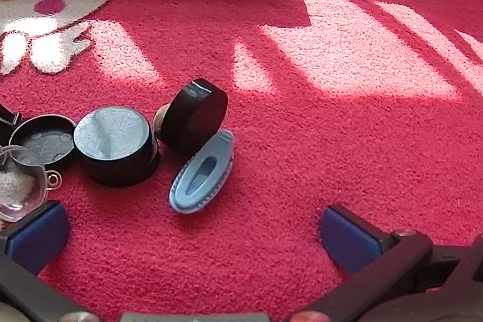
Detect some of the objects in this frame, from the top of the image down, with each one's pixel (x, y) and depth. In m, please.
black round cap: [198, 112], 0.159 m
black round cap: [50, 137], 0.175 m
black round cap: [115, 146], 0.156 m
light blue plastic clip: [200, 180], 0.156 m

